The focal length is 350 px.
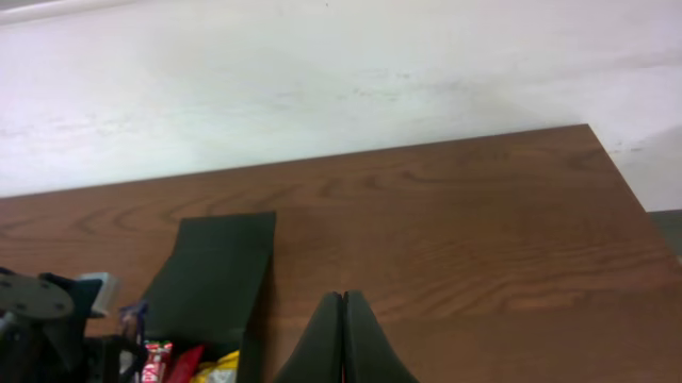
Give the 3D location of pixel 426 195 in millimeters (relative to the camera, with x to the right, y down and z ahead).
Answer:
(170, 11, 662)

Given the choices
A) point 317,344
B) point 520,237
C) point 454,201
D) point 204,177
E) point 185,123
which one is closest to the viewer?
point 317,344

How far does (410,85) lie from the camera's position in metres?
0.64

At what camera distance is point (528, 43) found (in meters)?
0.58

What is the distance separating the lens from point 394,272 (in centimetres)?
58.4

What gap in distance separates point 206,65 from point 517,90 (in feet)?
1.88

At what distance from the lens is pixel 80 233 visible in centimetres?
72.4

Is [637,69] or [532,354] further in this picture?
[637,69]

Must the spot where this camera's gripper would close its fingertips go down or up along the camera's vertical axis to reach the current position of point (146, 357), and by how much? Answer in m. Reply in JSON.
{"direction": "down", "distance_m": 0.174}

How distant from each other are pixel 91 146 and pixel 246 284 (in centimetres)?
48.3

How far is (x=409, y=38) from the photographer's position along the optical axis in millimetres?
572

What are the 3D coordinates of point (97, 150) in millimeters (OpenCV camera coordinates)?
(-520, -85, 741)

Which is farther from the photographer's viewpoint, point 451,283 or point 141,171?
point 141,171

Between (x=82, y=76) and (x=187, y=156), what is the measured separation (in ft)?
0.77

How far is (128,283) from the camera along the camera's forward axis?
0.64m

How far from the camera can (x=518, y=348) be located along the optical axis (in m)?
0.49

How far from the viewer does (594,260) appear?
55.0 centimetres

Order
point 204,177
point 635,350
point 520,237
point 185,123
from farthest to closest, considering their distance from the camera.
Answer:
point 204,177
point 185,123
point 520,237
point 635,350

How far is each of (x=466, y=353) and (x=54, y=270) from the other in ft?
2.54

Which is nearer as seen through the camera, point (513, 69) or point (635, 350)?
point (635, 350)

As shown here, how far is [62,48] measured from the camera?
0.57 metres

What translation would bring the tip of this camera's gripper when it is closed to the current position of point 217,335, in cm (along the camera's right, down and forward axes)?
(-17.1, 17.4, 39.7)

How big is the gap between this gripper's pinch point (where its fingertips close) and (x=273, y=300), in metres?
0.53

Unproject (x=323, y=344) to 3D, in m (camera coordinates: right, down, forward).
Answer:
(-0.003, 0.029, 0.064)

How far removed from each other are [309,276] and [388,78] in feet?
1.25

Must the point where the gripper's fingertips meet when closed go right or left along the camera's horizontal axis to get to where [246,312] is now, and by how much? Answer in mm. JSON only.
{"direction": "left", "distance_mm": 134}

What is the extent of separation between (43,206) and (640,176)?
143.5 centimetres
